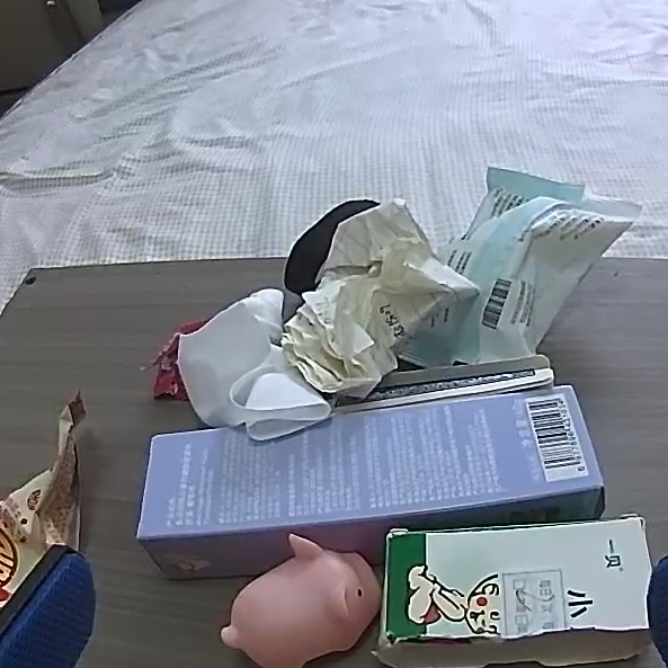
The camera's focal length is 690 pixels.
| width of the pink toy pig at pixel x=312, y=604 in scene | 3.5 centimetres |
